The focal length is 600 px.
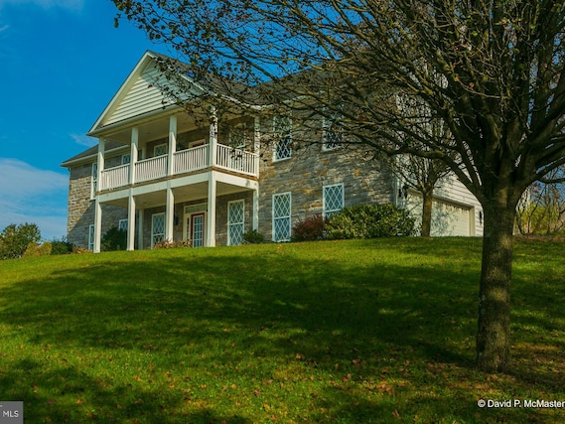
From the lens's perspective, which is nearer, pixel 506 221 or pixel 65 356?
pixel 506 221

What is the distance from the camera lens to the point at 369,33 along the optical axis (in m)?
7.85

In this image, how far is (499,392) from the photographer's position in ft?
21.1

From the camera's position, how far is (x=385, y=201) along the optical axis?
19.9 metres

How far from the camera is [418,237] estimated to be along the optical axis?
17587 millimetres

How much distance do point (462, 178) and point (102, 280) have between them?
31.2 feet

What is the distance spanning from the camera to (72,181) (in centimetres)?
3383

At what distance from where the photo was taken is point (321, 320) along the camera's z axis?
9684 millimetres

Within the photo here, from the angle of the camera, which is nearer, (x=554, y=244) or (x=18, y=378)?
(x=18, y=378)

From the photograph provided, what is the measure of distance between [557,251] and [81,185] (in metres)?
25.8

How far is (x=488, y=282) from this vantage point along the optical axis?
701cm

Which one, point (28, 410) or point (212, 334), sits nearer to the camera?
point (28, 410)

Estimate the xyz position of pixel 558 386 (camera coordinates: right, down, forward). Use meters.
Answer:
(3.02, 1.91, 6.66)

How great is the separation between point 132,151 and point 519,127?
20570 millimetres

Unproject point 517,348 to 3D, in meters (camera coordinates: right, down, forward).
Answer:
(3.13, 1.81, 8.09)

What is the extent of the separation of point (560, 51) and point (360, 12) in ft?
10.3

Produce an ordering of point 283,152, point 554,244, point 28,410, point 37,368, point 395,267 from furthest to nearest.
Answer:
point 283,152 > point 554,244 > point 395,267 > point 37,368 > point 28,410

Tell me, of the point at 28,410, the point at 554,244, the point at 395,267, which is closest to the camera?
the point at 28,410

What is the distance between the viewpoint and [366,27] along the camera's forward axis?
23.8 feet

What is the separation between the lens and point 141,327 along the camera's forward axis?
31.9 feet

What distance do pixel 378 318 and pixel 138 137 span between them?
20818 mm

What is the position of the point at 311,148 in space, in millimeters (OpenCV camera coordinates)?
(1064, -2353, 22381)

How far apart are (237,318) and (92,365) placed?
9.31 feet
